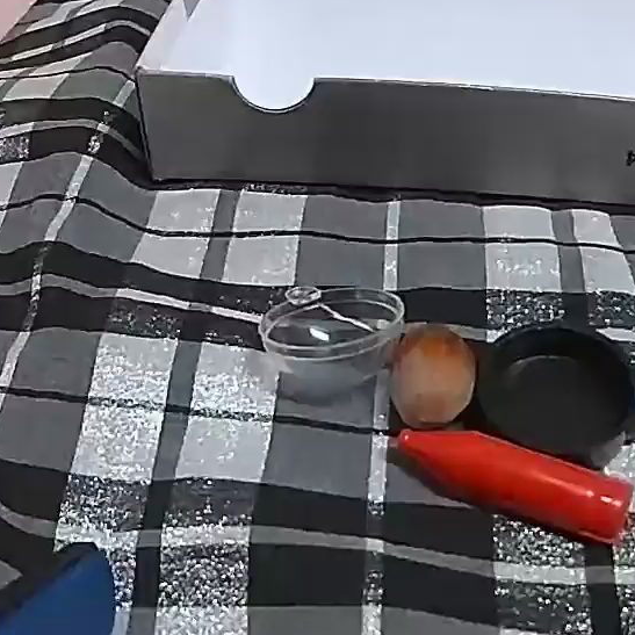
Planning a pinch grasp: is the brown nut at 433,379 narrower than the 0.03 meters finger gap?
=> Yes
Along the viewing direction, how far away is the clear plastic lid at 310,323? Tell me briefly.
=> Estimated at 0.192 meters.
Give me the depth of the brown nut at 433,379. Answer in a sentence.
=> It's about 0.171 meters away.
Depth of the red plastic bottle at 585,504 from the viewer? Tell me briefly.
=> Looks like 0.157 meters.
